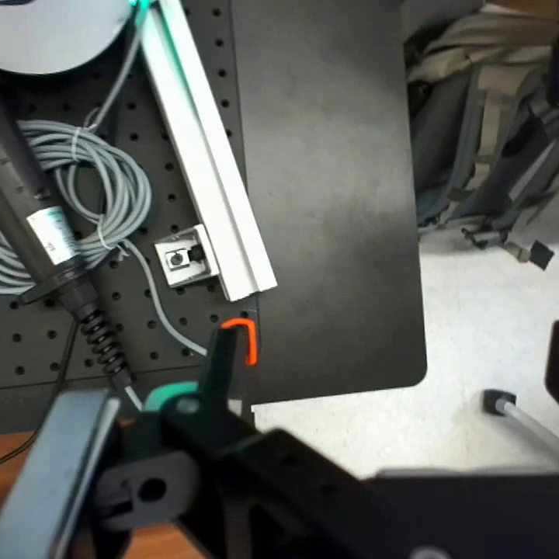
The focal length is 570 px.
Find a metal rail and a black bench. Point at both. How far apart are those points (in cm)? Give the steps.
Metal rail: pixel (213, 171), depth ≈ 43.9 cm
Black bench: pixel (336, 195), depth ≈ 50.6 cm
Offset in the image plane ≈ 10.0 cm
Depth offset = 50.6 - 43.9 = 6.7 cm
Distance = √(offset in the image plane² + depth offset²) = √(10.0² + 6.7²) = 12.0 cm
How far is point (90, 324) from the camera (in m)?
0.409
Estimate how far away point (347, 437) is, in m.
1.285
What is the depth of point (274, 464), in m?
0.089
